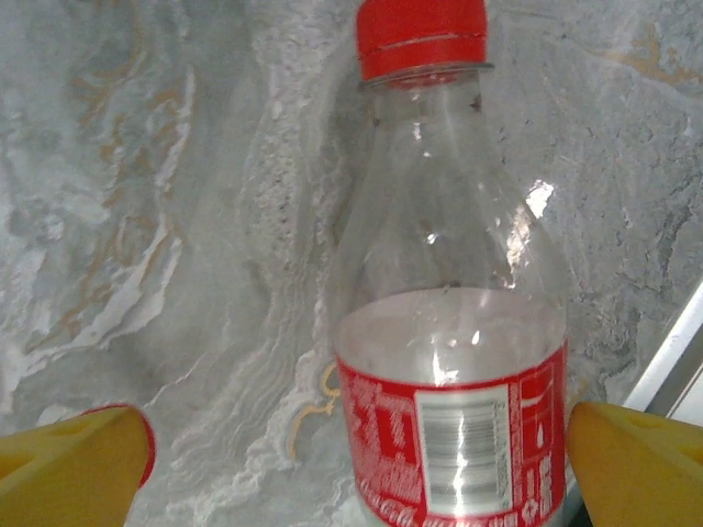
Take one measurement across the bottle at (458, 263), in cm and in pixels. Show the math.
Actual span ~ 7.7 cm
Opposite edges: (333, 263), (562, 263)
Apparent span = 562 - 333 = 229 px
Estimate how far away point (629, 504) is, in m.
0.075
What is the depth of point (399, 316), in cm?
9.9
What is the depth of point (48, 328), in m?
0.163
